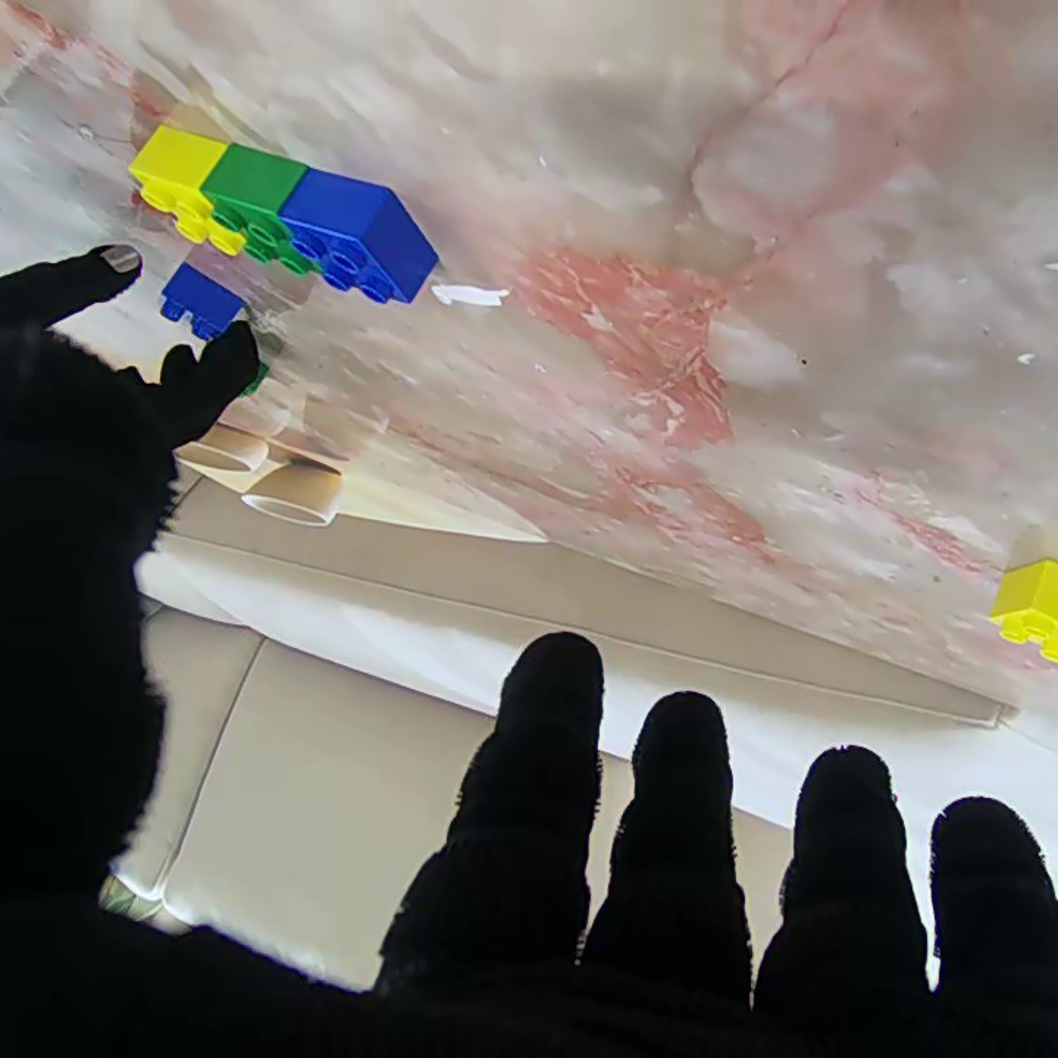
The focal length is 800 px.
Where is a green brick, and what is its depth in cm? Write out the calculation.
Pixel: (253, 178)
Edge pixels: (251, 255), (280, 158)
Size in pixels = sqrt((280 - 251)^2 + (255 - 158)^2) = 101 px
Actual size: about 3.3 cm
Depth = focal length * actual size / size in pixels = 800 * 3.3 / 101 = 26.1 cm
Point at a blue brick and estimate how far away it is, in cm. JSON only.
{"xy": [344, 215], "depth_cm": 22.6}
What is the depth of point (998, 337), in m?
0.175
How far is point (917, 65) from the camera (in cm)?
12.5
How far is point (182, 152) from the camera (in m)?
0.248
